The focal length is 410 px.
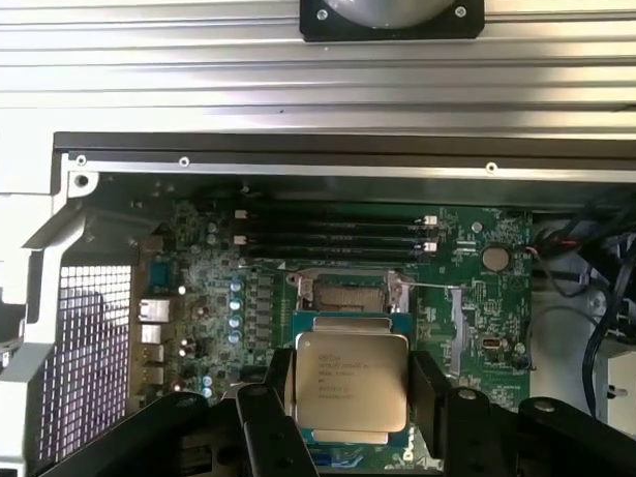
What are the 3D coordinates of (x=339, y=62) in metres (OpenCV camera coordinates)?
(0.020, -0.159, 0.371)

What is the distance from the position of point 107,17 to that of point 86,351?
1.059 feet

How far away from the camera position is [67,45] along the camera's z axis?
388 mm

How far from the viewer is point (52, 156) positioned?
0.193 metres

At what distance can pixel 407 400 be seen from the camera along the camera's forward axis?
0.440ft

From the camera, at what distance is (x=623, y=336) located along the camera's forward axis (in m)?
0.300

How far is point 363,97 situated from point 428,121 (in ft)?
0.201

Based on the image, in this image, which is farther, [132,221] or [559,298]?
[559,298]

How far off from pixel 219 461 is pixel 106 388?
8.40 inches

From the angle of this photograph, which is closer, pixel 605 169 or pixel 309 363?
pixel 309 363

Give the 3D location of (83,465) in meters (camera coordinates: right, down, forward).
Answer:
(-0.043, 0.041, 0.072)

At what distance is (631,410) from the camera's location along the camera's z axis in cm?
28.6

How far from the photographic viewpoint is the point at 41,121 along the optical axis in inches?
14.92

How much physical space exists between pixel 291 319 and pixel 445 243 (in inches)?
5.48

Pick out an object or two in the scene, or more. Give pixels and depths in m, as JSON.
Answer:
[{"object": "cpu", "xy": [350, 382], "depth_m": 0.135}]

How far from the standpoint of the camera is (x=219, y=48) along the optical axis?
0.378 metres

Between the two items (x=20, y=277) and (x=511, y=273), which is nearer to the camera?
(x=20, y=277)

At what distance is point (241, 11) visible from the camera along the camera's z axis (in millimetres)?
380
